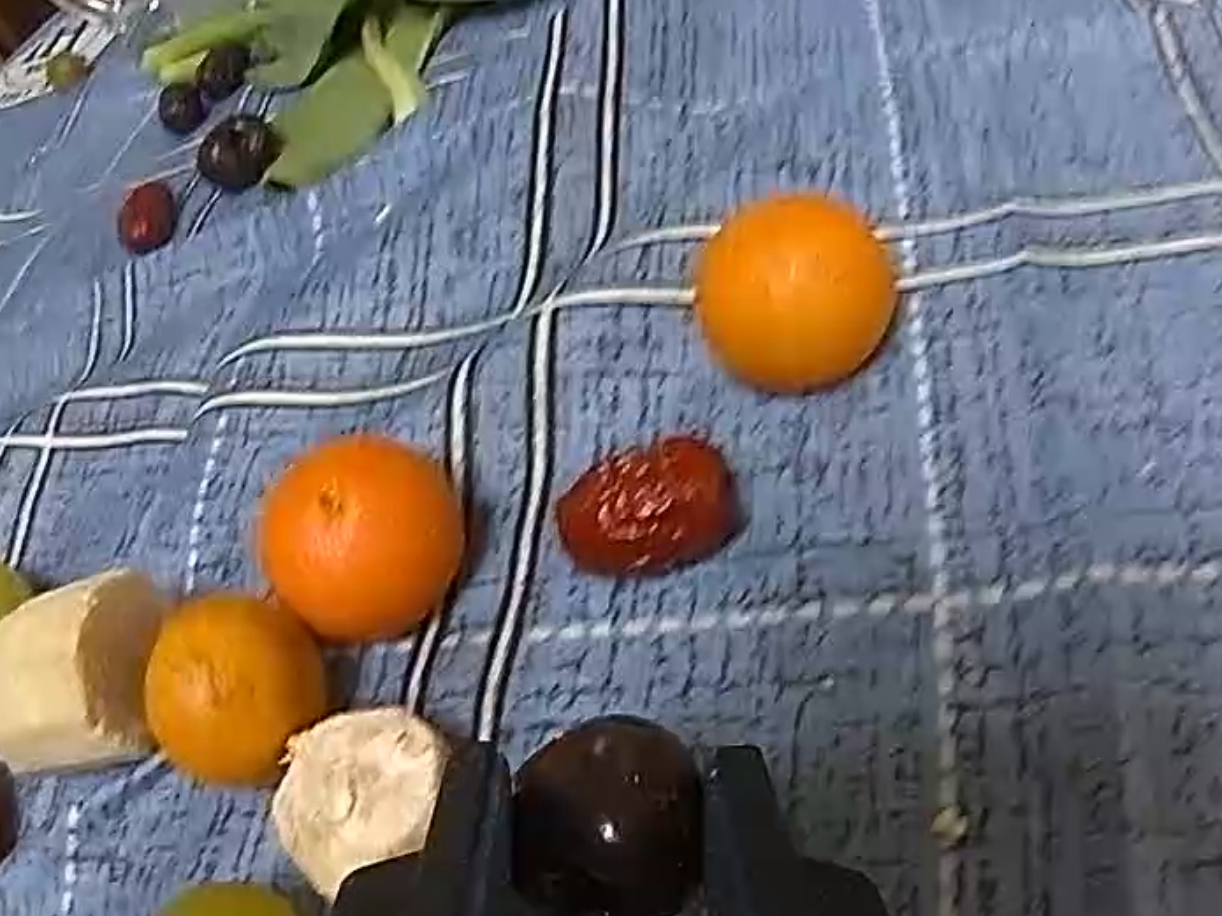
Q1. The red date near 647,503 length?
A1. Approx. 0.030 meters

Q2. Tell me how wide the red date near 647,503 is.
A2. Approx. 0.021 meters

Q3. Which is closer: the dark brown round fruit near 609,846, the red date near 647,503?
A3. The dark brown round fruit

